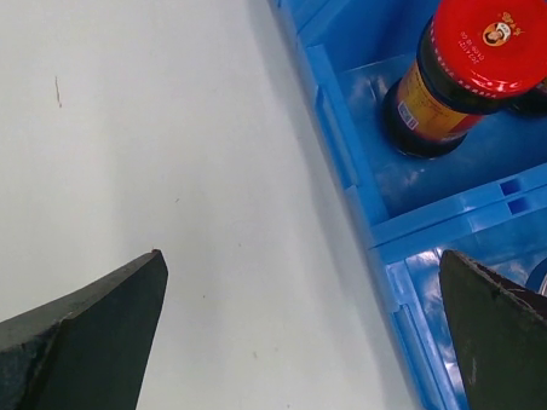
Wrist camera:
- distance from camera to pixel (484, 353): 0.103 m
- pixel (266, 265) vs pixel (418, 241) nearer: Pixel (418, 241)
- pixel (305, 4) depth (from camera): 0.308 m
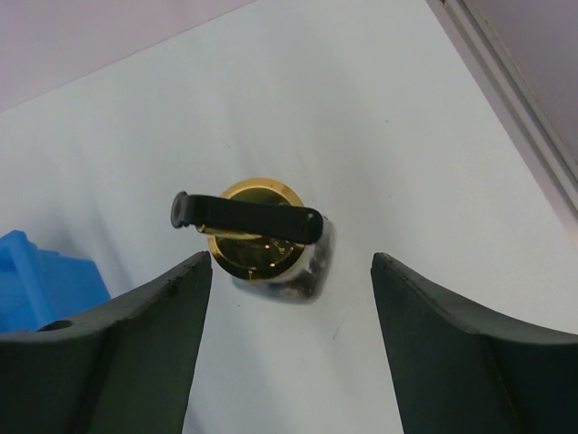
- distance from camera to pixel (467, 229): 0.361 m
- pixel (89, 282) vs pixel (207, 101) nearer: Pixel (89, 282)
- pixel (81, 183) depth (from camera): 0.413 m
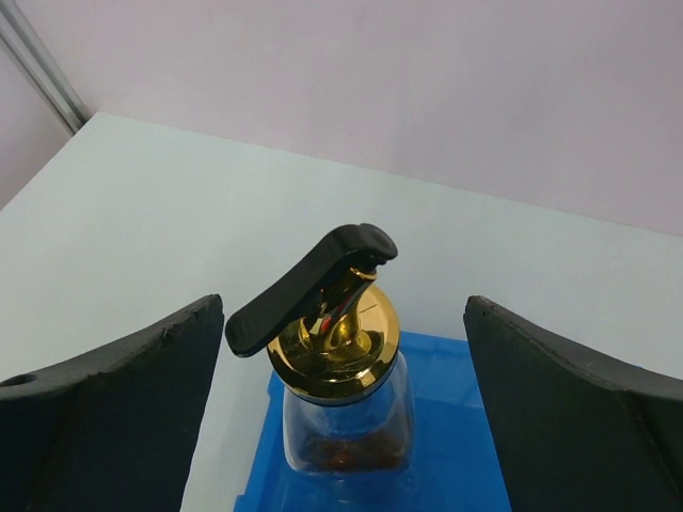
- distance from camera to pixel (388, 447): 0.156 m
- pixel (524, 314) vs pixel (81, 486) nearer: Pixel (81, 486)
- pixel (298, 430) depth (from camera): 0.149 m
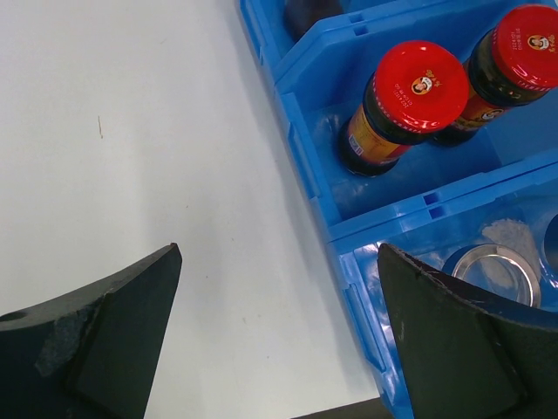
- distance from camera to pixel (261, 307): 0.330 m
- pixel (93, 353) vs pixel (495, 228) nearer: Pixel (93, 353)
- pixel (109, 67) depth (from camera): 0.361 m
